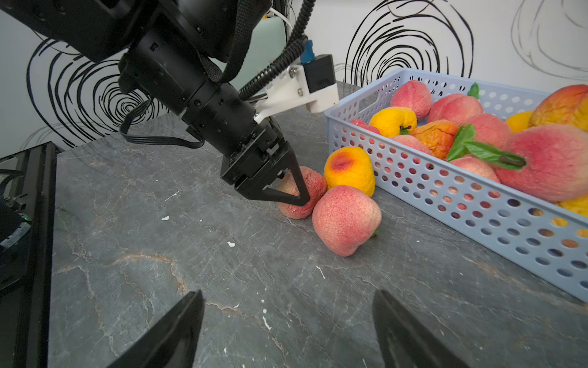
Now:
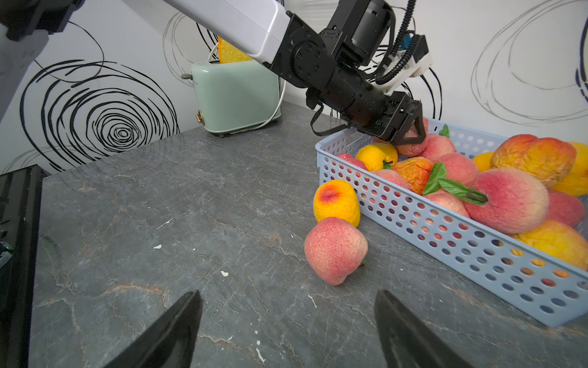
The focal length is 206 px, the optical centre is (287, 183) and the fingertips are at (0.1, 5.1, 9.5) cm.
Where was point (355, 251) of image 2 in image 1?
[367, 220]
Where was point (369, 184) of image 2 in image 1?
[384, 151]
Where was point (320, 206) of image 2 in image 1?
[331, 175]
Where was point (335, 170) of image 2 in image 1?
[346, 137]
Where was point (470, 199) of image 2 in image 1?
[503, 164]
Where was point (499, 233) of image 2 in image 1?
[540, 201]
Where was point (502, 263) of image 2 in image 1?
[538, 235]
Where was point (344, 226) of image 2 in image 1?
[356, 194]
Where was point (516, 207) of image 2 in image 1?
[563, 170]
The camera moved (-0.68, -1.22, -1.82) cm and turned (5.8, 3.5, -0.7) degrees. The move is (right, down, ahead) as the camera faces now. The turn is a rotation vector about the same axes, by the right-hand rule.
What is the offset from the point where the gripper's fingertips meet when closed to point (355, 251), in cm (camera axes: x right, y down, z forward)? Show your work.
In image 1: (367, 220)
Lens distortion: small
Without the rotation = (367, 220) rotated by (-5.8, -3.5, 0.7) degrees = (354, 242)
Disparity in y = 242 - 251 = -9 px, too small to triangulate
Estimated depth ≈ 21.6 cm
Right of the camera ≈ 7.1 cm
Down from the camera ≈ 6.7 cm
From the fingertips = (right, down, depth) - fingertips = (7.1, 6.7, 21.6) - (0.1, 5.1, 9.5) = (7.0, 1.6, 12.1) cm
If I closed now, would that point be between the fingertips? no
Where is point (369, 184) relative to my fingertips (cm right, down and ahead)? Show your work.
In image 1: (384, 151)
Lens distortion: small, but non-square pixels can throw off triangulation
Estimated depth ≈ 29.6 cm
Right of the camera = (x - centre x) × depth / focal length = (369 - 287) × 29.6 / 206 = 11.8 cm
Down from the camera = (y - centre y) × depth / focal length = (184 - 183) × 29.6 / 206 = 0.1 cm
From the fingertips = (right, down, depth) - fingertips = (11.8, 0.1, 29.6) - (0.1, 5.1, 9.5) = (11.7, -5.0, 20.1) cm
If I closed now, would that point be between the fingertips? no
